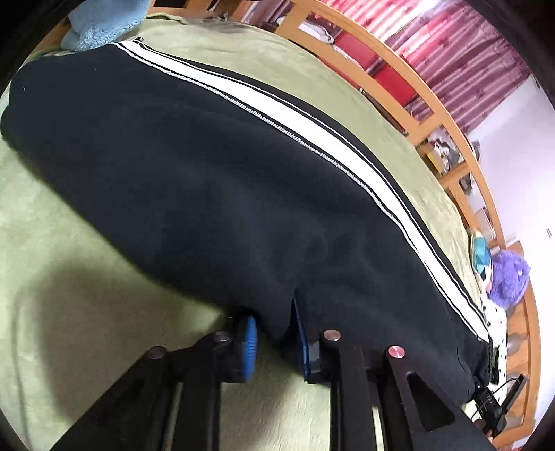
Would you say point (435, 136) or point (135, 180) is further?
point (435, 136)

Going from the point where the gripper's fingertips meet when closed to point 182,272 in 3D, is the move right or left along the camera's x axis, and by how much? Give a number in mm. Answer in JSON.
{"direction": "left", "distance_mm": 48}

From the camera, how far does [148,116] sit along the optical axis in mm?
110

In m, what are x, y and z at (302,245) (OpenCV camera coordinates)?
(0.018, 0.003, 0.138)

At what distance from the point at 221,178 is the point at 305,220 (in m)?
0.062

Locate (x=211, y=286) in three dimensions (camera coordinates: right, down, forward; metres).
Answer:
(-0.033, 0.024, 0.106)

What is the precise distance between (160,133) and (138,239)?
71 mm

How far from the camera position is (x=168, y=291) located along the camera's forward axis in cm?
10.2

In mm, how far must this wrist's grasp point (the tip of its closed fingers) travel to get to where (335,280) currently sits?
45

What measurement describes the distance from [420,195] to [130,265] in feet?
1.977

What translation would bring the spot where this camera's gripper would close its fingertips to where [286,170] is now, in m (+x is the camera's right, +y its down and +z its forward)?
(0.008, -0.083, 0.009)

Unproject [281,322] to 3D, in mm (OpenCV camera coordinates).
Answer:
(4, 43, 108)

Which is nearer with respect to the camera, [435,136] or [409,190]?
[409,190]

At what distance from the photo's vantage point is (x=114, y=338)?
7.6 cm

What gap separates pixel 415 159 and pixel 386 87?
131.9 cm

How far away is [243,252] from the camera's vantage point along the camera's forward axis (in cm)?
11.1

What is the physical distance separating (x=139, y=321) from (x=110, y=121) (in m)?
0.136

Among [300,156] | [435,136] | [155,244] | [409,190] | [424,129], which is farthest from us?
[435,136]

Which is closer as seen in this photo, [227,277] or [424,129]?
[227,277]

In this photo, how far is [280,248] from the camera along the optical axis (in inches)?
5.10

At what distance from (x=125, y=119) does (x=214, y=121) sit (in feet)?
0.220

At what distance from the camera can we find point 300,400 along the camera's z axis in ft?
0.359

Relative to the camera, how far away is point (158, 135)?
0.112 meters

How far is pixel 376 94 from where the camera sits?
23.40 inches

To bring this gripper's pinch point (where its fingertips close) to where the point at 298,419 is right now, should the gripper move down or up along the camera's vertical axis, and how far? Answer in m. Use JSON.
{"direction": "down", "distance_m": 0.081}

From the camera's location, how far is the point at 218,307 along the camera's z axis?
0.365ft

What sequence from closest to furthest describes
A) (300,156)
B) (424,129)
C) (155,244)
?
(155,244) → (300,156) → (424,129)
